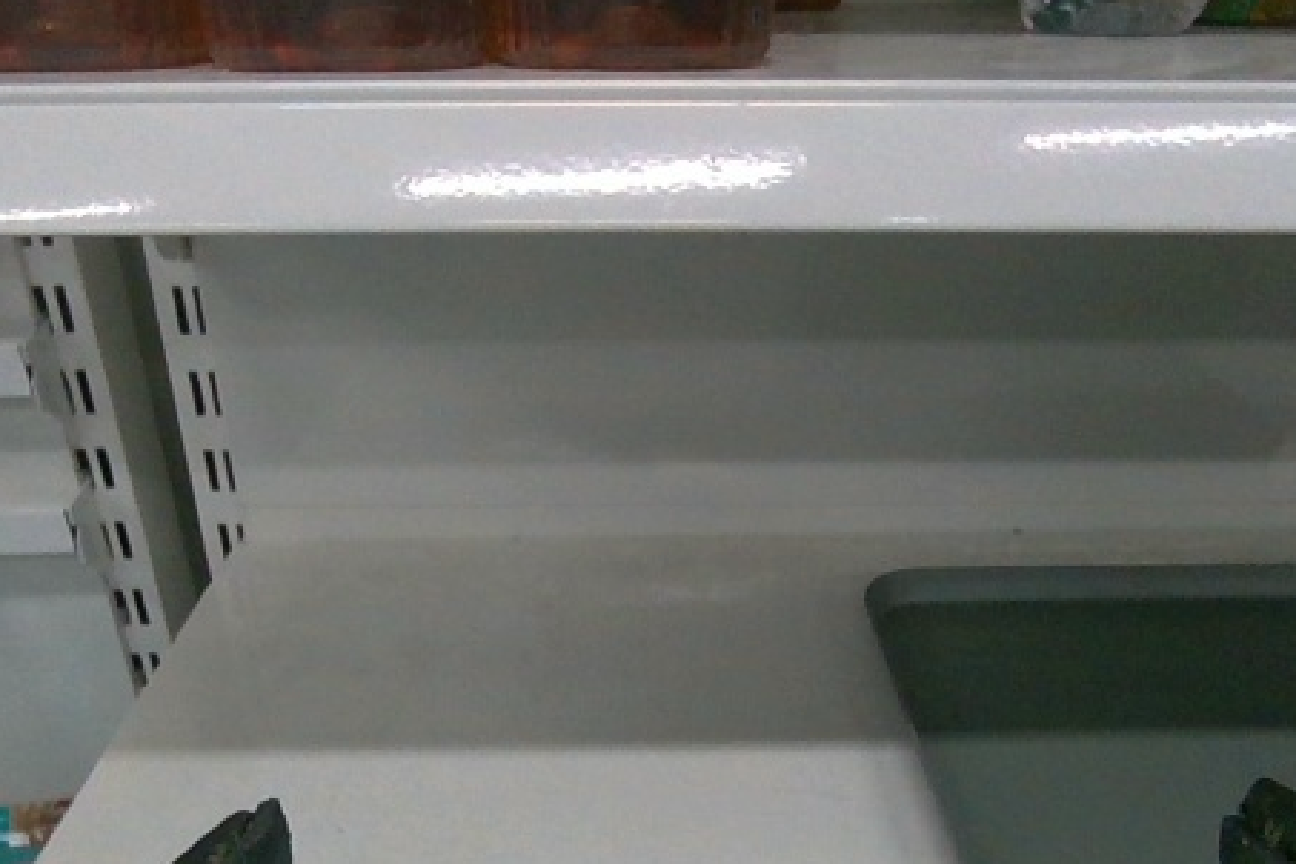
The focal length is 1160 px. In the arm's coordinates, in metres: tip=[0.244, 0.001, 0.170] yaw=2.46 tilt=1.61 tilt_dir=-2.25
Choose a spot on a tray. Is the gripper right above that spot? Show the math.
Tray: at (1039, 762)
Going straight down, the gripper lands: below the image
Offset right in the image ≈ 0.165 m
Offset up in the image ≈ 0.326 m
Image right, in the arm's axes = (cos(yaw), sin(yaw)) = (cos(2.46), sin(2.46)) = (-0.777, 0.630)
Image up, in the arm's axes = (-sin(yaw), cos(yaw)) = (-0.630, -0.777)
Move = offset right · image right + offset up · image up = 0.165 · (-0.777, 0.630) + 0.326 · (-0.630, -0.777) = (-0.334, -0.149) m
New position = tip + move = (0.244, 0.001) + (-0.334, -0.149) = (-0.090, -0.148) m
Distance to move = √((-0.334)² + (-0.149)²) = 0.366 m
Lined up (within 0.02 m)? 0.366 ≥ 0.02, so no
